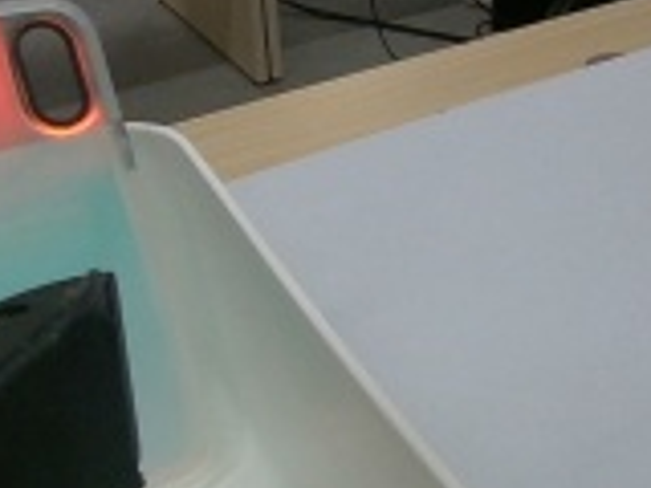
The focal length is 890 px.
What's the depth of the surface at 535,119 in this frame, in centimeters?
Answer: 44.8
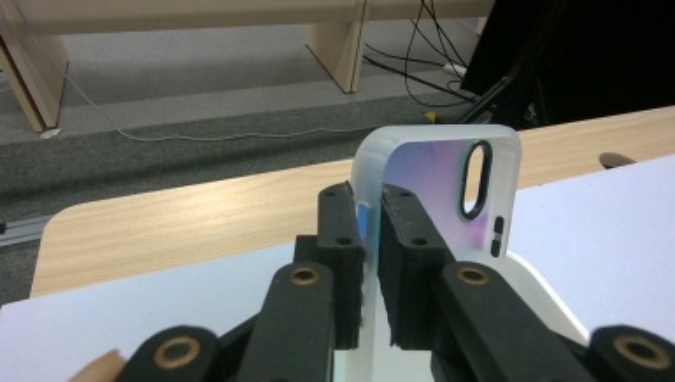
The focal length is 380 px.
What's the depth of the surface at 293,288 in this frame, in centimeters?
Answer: 6.9
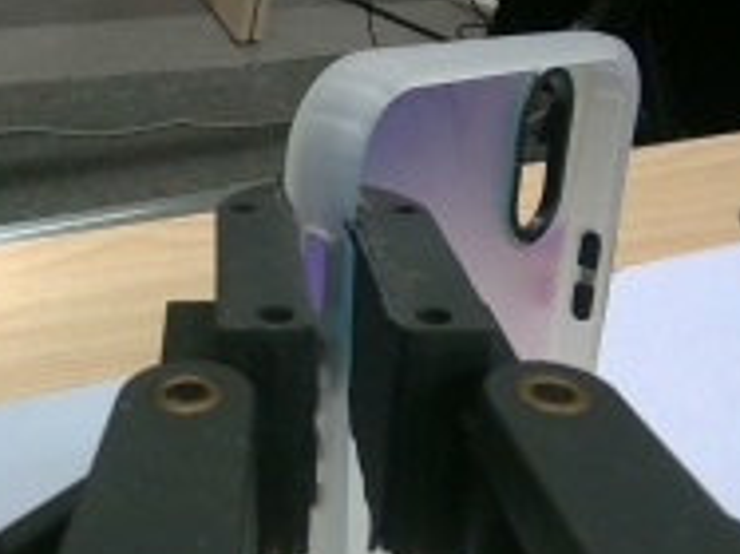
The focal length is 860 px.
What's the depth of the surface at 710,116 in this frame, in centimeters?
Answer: 142.5
